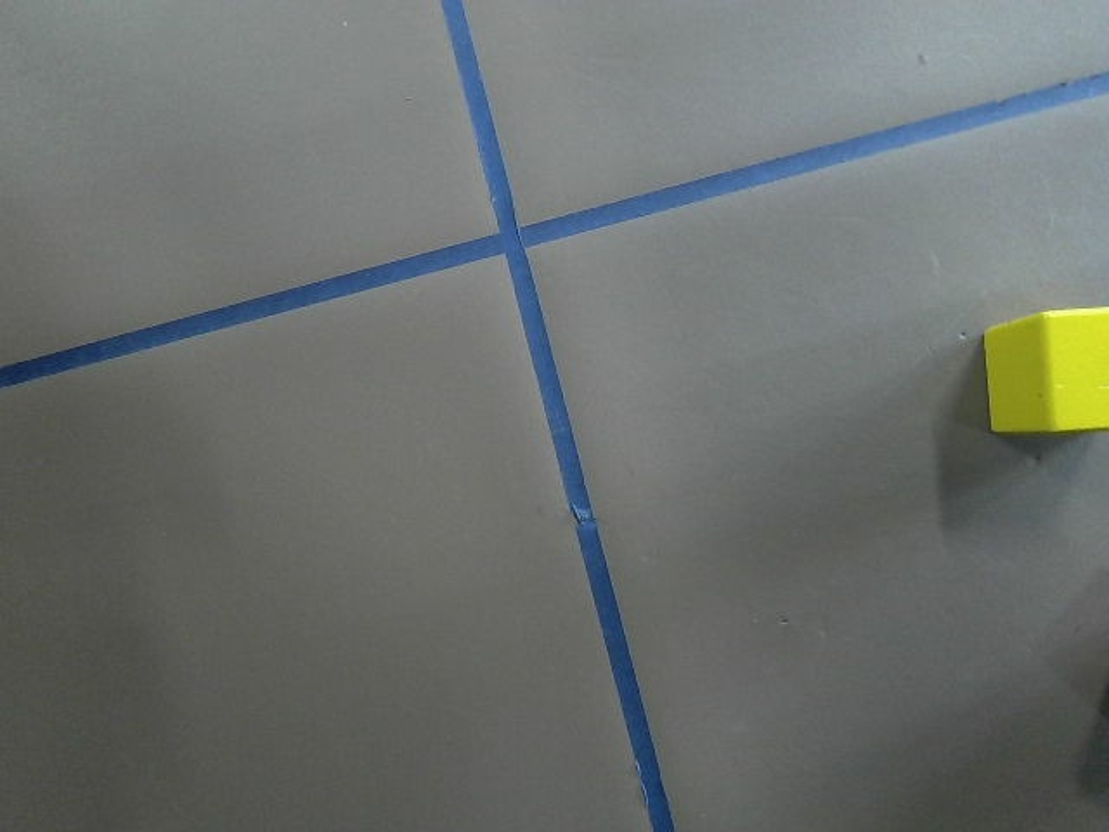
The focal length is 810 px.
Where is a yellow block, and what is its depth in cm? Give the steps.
Position in the image: (1049, 356)
Endpoints: (1046, 312), (1046, 430)
Apparent size = 430 − 312 = 118 px
True size ≈ 4.7 cm
Distance = focal length × true size ÷ apparent size = 810 × 4.7 ÷ 118 = 32.3 cm
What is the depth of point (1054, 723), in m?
0.36
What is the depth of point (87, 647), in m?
0.38
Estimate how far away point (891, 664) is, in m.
0.36
